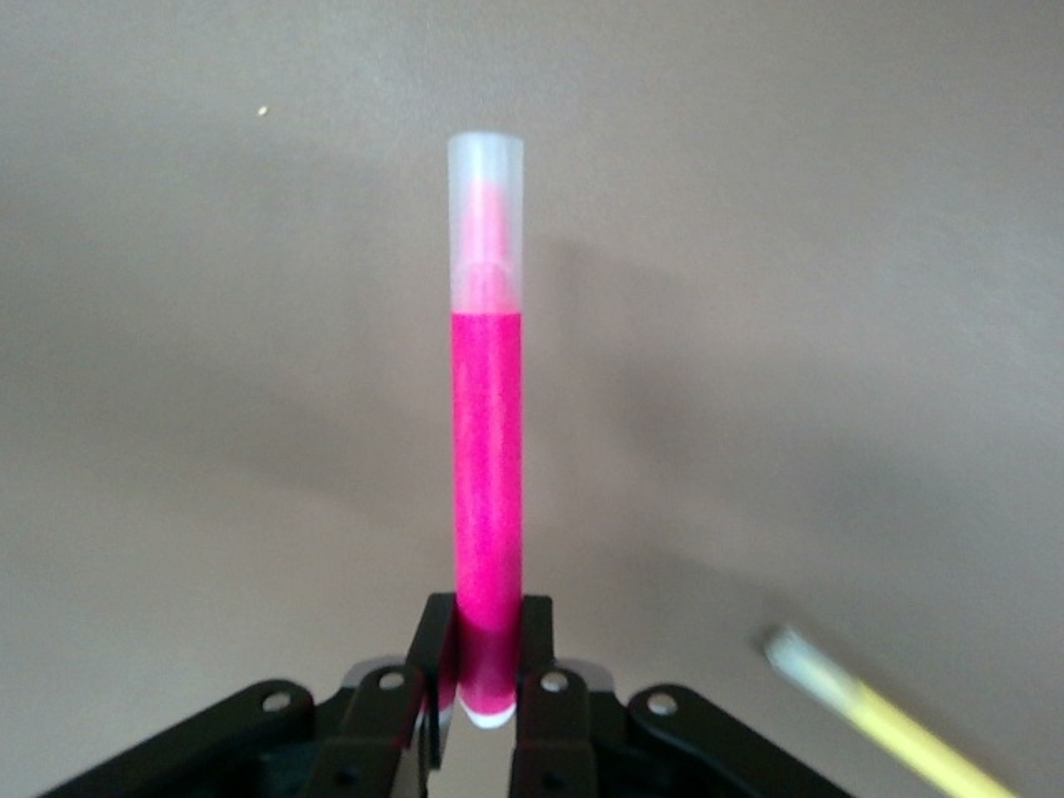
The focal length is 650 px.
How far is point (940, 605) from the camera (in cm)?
25.3
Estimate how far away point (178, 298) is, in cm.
25.0
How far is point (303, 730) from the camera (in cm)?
10.8
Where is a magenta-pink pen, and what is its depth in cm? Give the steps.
Position in the image: (487, 418)
Endpoints: (486, 133), (486, 727)
Apparent span = 727 − 133 = 594 px
Physical span ≈ 12.8 cm
Distance = focal length × physical span / apparent span = 650 × 12.8 / 594 = 14.0 cm
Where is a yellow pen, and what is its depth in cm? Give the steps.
Position in the image: (890, 725)
Endpoints: (873, 741), (899, 707)
Apparent span = √((899 − 873)² + (741 − 707)²) = 43 px
Physical span ≈ 1.8 cm
Distance = focal length × physical span / apparent span = 650 × 1.8 / 43 = 27.2 cm
